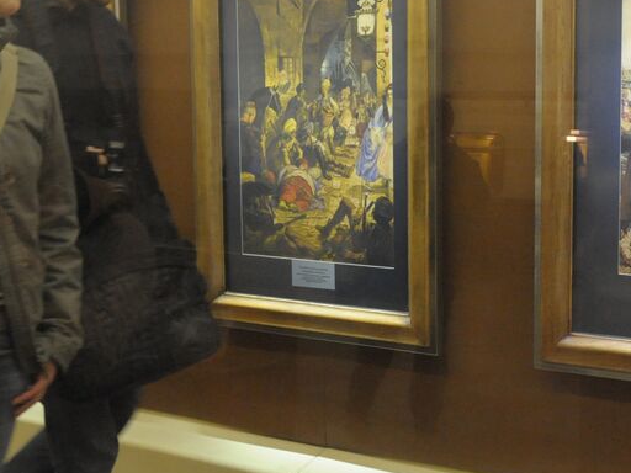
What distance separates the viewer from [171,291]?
2.07 metres

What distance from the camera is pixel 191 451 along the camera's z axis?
2.18m

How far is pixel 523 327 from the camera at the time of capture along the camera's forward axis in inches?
71.2

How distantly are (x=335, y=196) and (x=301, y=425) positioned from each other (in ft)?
1.61

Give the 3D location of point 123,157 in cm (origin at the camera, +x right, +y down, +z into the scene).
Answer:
(-35, -15, 198)

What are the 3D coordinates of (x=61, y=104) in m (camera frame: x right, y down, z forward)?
(-0.43, -0.23, 1.84)

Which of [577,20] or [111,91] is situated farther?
[111,91]

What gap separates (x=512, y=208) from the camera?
1779 mm

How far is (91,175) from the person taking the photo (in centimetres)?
190

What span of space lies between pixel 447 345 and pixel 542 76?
0.53 meters

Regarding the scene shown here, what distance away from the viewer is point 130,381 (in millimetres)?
2095

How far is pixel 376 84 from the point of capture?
1851 mm

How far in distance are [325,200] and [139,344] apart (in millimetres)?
468

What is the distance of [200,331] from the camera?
212cm

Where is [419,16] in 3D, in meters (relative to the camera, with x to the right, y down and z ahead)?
(0.18, -0.38, 1.78)

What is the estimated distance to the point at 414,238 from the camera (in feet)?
6.14

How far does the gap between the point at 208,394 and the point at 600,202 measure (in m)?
0.93

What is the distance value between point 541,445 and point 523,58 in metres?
0.69

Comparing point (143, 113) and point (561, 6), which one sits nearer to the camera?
point (561, 6)

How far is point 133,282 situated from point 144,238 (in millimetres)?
86

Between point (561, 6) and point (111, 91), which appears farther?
point (111, 91)
